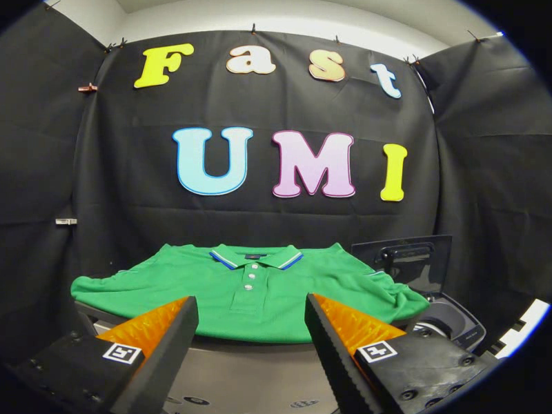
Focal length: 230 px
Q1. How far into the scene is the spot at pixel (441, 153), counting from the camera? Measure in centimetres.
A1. 101 centimeters

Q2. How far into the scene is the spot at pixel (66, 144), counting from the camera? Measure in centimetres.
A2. 66 centimeters

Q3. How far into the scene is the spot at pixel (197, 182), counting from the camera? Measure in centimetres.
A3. 86 centimeters

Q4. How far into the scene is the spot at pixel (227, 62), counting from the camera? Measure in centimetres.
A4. 85 centimeters

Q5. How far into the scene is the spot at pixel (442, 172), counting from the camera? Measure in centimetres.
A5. 101 centimeters

